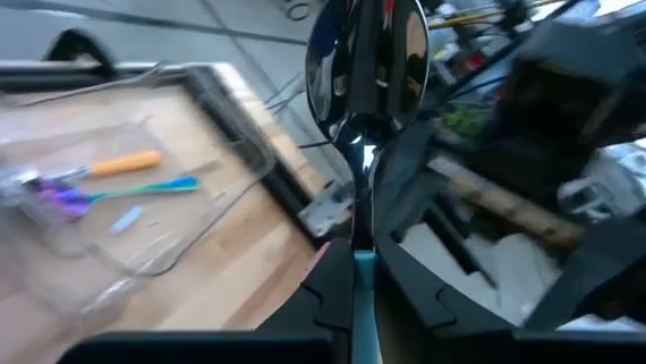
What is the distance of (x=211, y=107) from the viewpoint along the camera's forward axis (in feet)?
1.933

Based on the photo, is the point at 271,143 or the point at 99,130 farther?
the point at 271,143

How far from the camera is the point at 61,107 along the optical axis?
0.404 meters

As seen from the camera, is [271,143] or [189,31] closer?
[271,143]

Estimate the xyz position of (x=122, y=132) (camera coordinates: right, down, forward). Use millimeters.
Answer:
(-241, -60, 444)

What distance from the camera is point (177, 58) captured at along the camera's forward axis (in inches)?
86.36

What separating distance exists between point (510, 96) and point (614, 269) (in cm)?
9.2

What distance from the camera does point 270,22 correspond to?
3739 mm

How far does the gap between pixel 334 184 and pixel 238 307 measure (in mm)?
360

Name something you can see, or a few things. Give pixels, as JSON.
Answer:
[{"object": "spoon", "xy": [367, 49]}]

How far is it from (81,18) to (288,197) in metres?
1.849

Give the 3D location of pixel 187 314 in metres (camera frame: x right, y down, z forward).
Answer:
(-0.136, 0.133, 0.367)

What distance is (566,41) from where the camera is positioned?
6.57 inches

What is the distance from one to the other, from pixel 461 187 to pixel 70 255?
0.327 m

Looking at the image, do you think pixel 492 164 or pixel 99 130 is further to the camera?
pixel 99 130

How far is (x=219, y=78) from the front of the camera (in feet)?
2.130

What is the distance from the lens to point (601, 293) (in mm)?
150

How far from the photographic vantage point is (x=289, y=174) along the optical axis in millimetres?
634
